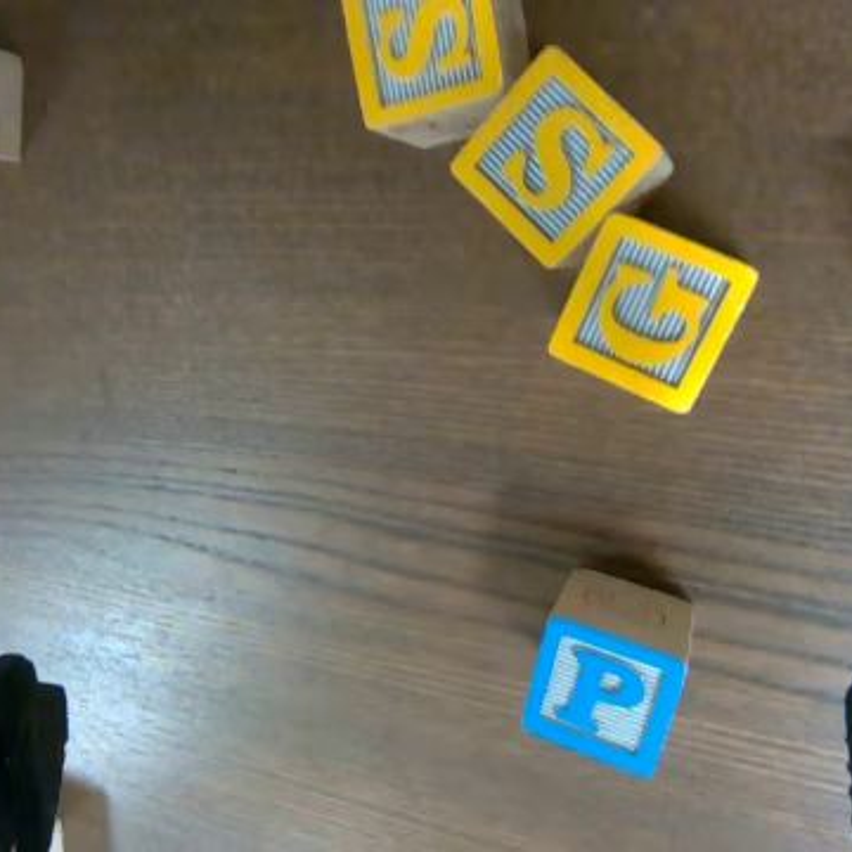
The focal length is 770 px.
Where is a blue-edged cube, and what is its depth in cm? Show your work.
Pixel: (611, 661)
Endpoints: (584, 756), (638, 585)
Size in pixels = sqrt((638 - 584)**2 + (756 - 585)**2) = 179 px
Real size ~ 4.1 cm
Depth = focal length * real size / size in pixels = 770 * 4.1 / 179 = 17.6 cm
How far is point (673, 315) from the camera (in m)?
0.145
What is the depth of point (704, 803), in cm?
19.4
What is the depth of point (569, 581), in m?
0.186
